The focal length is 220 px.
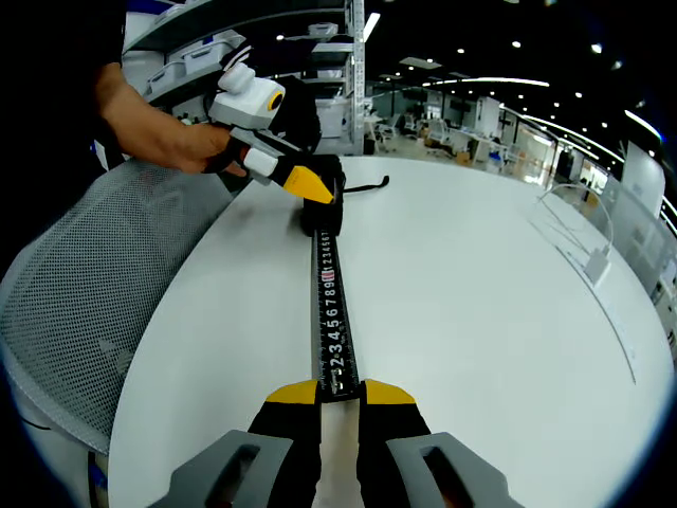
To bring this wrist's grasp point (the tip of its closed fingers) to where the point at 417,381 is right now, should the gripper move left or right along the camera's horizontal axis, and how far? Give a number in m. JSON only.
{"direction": "right", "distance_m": 0.046}

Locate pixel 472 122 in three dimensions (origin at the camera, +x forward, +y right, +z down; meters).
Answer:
(3.957, 3.217, -3.601)

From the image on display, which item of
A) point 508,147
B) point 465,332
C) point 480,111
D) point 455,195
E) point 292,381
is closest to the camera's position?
point 292,381

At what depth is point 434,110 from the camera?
4237 mm

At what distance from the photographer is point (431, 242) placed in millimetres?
249

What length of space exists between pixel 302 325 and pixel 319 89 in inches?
87.15

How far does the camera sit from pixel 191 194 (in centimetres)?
28.0

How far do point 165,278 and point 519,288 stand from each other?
0.42 metres

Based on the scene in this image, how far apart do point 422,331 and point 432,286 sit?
5.3 cm

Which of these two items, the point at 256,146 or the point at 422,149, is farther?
the point at 422,149

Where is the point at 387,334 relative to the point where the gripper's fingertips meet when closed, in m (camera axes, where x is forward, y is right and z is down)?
(0.032, 0.030, -0.013)

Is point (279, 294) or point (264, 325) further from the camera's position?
point (279, 294)

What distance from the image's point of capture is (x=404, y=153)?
3.28 m

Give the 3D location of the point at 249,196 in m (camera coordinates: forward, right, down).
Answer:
(0.362, -0.166, -0.129)

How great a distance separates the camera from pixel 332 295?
0.17 meters

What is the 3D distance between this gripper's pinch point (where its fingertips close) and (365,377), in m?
0.02

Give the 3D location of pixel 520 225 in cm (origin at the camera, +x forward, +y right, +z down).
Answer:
(30.7, 32.6, -7.7)

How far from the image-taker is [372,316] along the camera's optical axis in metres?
0.17

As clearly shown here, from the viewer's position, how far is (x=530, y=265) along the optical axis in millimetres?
222

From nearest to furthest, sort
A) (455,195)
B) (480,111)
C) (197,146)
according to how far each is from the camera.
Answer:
(197,146) < (455,195) < (480,111)

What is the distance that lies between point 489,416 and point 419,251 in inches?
7.06

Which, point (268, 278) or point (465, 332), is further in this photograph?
point (268, 278)

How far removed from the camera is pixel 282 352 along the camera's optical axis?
0.14 m

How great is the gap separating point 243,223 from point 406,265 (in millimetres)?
218

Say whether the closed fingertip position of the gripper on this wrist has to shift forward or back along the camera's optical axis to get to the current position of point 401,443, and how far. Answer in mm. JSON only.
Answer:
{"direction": "back", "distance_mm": 74}

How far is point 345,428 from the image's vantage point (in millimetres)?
107
